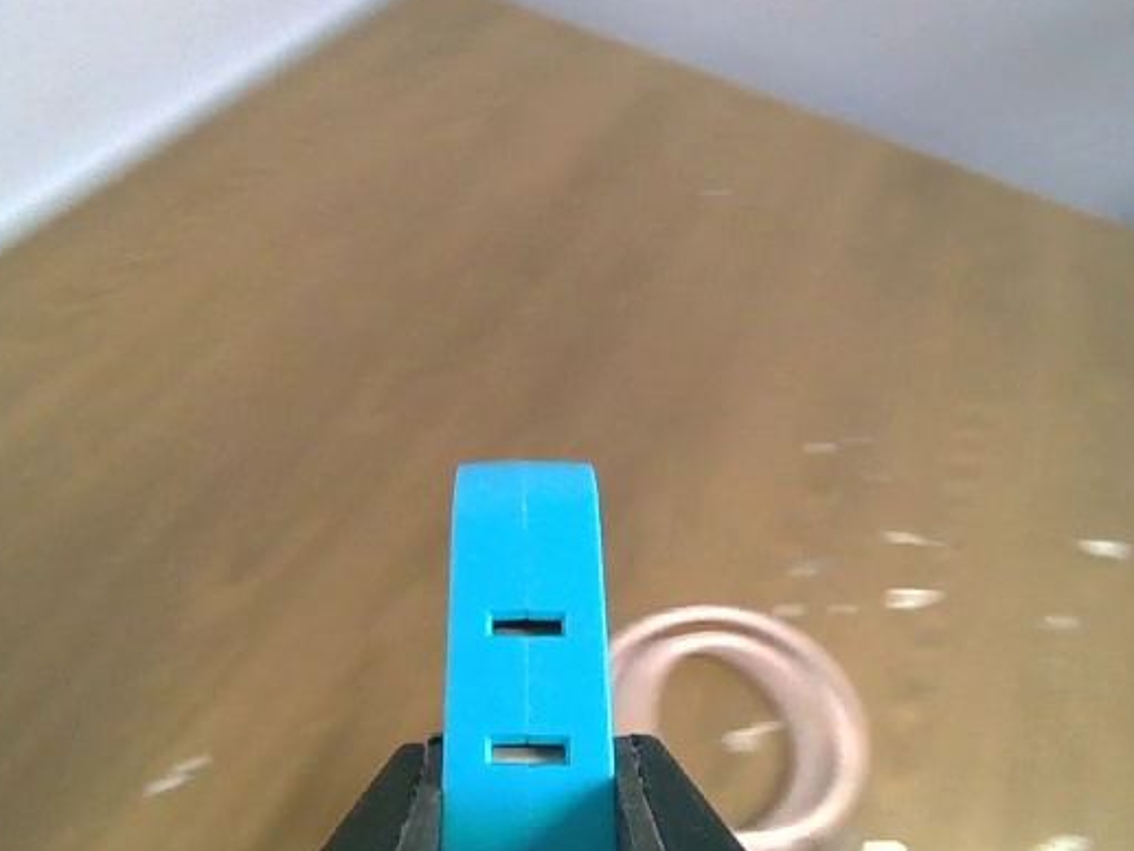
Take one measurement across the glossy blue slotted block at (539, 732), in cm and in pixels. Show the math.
Physical span ≈ 1.6 cm
Edges: (444, 732), (610, 732)
Span in the image = 610 - 444 = 166 px
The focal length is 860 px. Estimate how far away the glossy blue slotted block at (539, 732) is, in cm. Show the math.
Distance = focal length * physical span / span in the image = 860 * 1.6 / 166 = 8.3 cm
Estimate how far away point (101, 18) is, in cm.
47.5
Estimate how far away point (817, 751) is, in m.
0.341
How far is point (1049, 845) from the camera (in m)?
0.331
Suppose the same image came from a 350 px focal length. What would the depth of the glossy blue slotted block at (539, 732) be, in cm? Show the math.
Distance = focal length * physical span / span in the image = 350 * 1.6 / 166 = 3.4 cm
